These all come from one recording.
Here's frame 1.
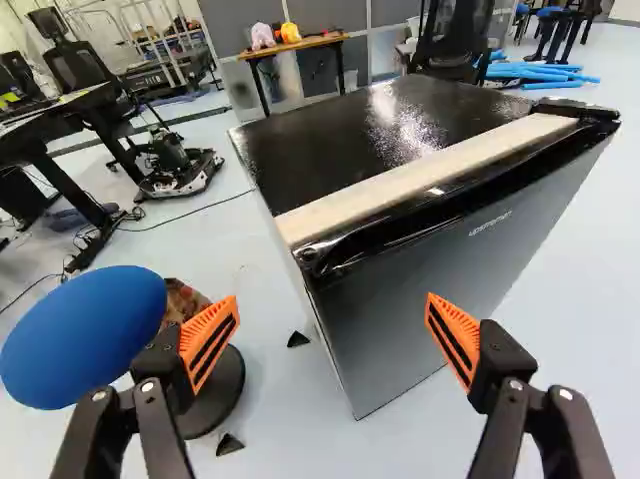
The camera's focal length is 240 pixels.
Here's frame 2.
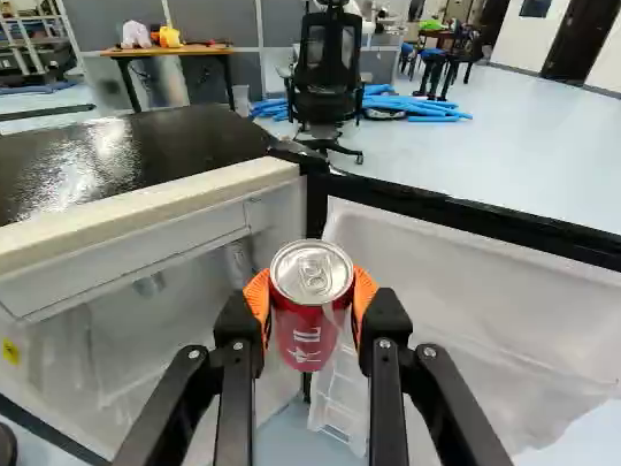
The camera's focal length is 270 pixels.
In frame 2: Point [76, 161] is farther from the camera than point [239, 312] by 22.7 cm.
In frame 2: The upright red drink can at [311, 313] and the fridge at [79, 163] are 39.4 cm apart.
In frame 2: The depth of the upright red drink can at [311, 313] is 16.5 cm.
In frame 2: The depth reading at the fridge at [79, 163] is 36.4 cm.
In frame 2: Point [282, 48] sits 294.2 cm from the camera.
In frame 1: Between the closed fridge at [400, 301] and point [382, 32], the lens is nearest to the closed fridge at [400, 301].
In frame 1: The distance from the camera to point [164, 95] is 442.8 cm.
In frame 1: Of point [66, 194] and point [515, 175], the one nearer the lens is point [515, 175].
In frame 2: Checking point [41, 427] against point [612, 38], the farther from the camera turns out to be point [612, 38].
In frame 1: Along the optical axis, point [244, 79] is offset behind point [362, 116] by 234.1 cm.
